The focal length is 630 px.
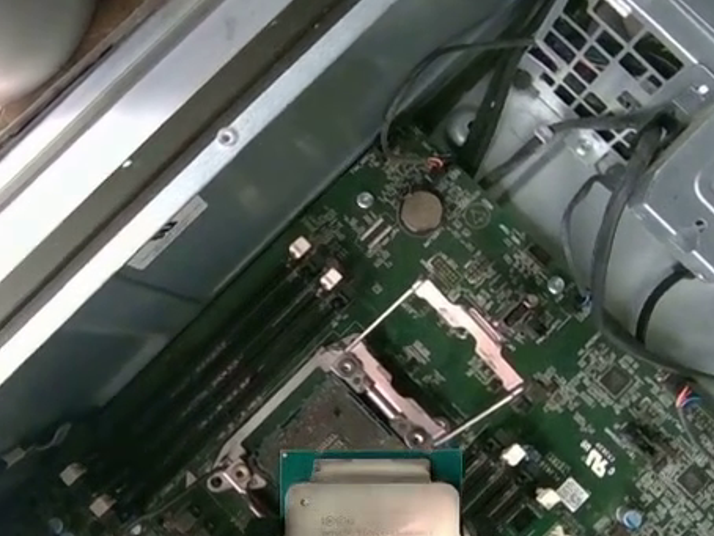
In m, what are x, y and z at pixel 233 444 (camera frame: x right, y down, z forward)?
(-0.059, 0.084, 0.291)

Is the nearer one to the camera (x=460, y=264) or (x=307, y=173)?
(x=307, y=173)

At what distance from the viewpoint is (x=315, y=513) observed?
14.8 centimetres

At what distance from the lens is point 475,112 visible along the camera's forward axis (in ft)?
1.078

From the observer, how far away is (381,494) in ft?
0.495

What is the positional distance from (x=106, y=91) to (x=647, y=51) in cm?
26.4

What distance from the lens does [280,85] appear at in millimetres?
159

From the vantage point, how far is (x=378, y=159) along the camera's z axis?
0.309 m

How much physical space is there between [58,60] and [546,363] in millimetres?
291

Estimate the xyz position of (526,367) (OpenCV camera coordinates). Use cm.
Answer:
(8.1, 4.8, 29.9)

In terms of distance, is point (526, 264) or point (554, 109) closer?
point (526, 264)

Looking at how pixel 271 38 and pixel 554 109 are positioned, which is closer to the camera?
pixel 271 38

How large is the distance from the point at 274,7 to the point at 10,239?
190mm

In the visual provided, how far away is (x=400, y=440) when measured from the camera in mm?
289

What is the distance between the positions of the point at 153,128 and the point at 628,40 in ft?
0.760

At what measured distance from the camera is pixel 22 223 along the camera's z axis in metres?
0.329

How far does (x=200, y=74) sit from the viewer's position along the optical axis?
0.339m

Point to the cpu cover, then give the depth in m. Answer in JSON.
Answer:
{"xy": [475, 332], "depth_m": 0.299}
